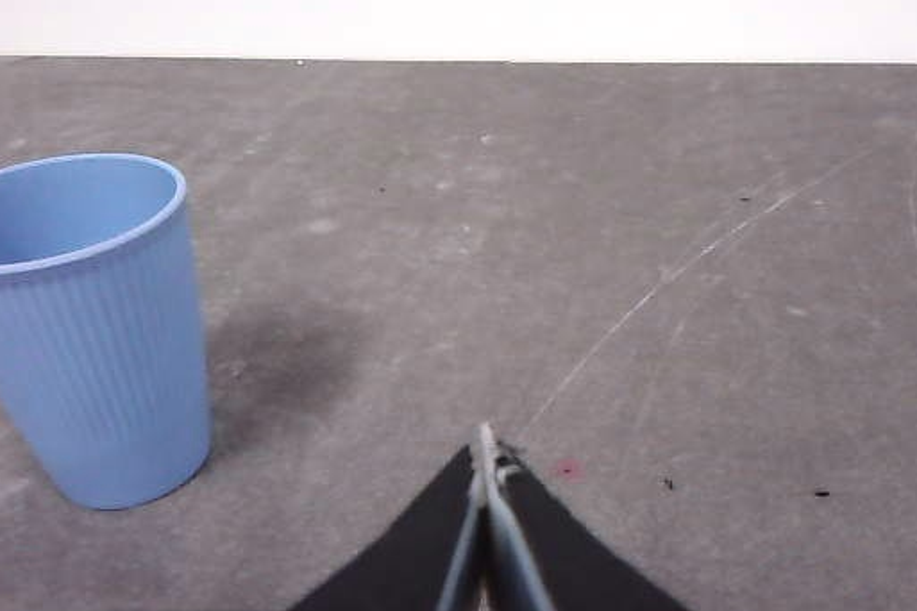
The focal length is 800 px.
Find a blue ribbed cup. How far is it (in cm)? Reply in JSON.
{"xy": [56, 259], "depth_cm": 22.8}
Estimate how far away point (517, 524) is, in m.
0.10
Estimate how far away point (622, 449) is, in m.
0.31
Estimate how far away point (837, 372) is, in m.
0.34
